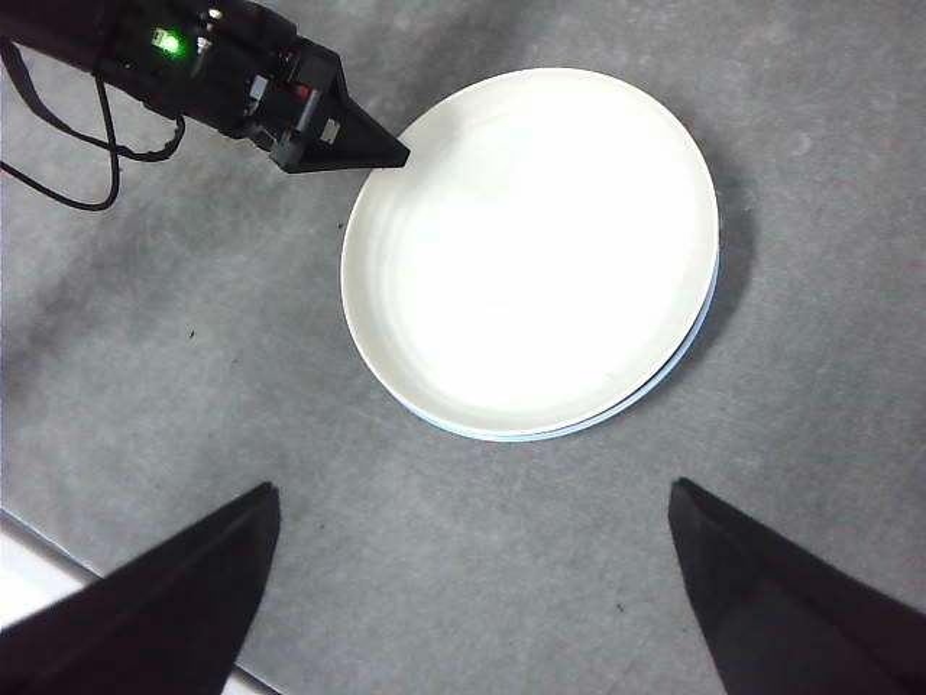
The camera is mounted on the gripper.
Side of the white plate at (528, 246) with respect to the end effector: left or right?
right
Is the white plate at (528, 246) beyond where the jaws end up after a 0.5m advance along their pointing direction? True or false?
false
